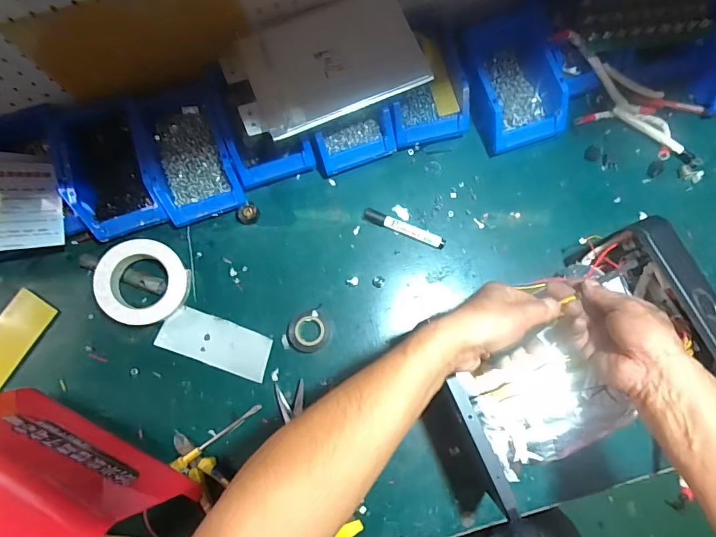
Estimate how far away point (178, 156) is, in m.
0.608
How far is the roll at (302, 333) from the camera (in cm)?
61.9
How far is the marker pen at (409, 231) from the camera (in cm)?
65.3
